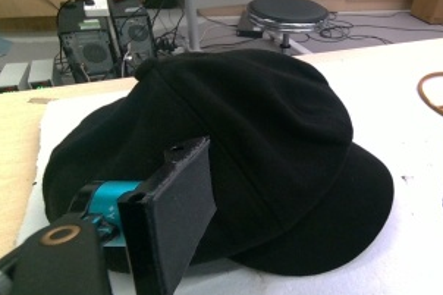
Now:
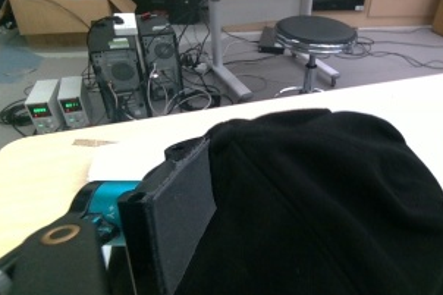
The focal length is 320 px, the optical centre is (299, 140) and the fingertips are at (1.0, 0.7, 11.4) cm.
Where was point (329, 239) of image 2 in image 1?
[225, 139]
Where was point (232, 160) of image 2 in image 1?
[150, 81]
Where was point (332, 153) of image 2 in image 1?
[234, 72]
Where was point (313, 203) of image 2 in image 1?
[212, 109]
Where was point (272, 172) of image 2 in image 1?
[180, 87]
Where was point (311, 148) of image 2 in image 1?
[216, 69]
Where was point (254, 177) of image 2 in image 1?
[165, 92]
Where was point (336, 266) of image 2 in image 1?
[231, 160]
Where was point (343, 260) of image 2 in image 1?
[237, 155]
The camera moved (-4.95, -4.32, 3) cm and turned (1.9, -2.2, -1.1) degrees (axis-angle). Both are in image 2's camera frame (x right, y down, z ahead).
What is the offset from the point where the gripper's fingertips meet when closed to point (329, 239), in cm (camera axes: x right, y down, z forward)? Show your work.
Same point in image 1: (225, 139)
Lens distortion: small
Without the rotation = (225, 139) rotated by (-1.9, 2.2, 1.1) degrees = (238, 148)
Disparity in x = 238 - 329 = -91 px
Pixels from centre = 238 - 299 = -61 px
Depth = (focal length * move right - pixels from centre * move ahead) / disparity = (320 * (-4.95) - (-61) * 3) / (-91) = (-1584 - (-183)) / (-91) = -1401 / (-91) = 15.4 cm
Right of the camera = (x - centre x) * depth / focal length = (329 - 299) * 15.4 / 320 = 1.4 cm
Down from the camera = (y - centre y) * depth / focal length = (239 - 140) * 15.4 / 320 = 4.8 cm
From the fingertips = (right, down, depth) - fingertips = (1.4, 4.8, 15.4) - (1.0, 0.7, 11.4) = (0.4, 4.1, 4.0) cm
Between the fingers? no
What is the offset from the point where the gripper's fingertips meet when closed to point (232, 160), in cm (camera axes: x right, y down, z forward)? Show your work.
Same point in image 1: (150, 81)
Lens distortion: small
Without the rotation = (150, 81) rotated by (-1.9, 2.2, 1.1) degrees = (167, 90)
Disparity in y = 90 - 160 = -70 px
Pixels from centre = 90 - 140 = -50 px
Depth = (focal length * move down - pixels from centre * move ahead) / disparity = (320 * (-4.32) - (-50) * 3) / (-70) = (-1382.4 - (-150)) / (-70) = -1232.4 / (-70) = 17.6 cm
Right of the camera = (x - centre x) * depth / focal length = (232 - 299) * 17.6 / 320 = -3.7 cm
Down from the camera = (y - centre y) * depth / focal length = (160 - 140) * 17.6 / 320 = 1.1 cm
From the fingertips = (right, down, depth) - fingertips = (-3.7, 1.1, 17.6) - (1.0, 0.7, 11.4) = (-4.7, 0.4, 6.2) cm
Between the fingers? no
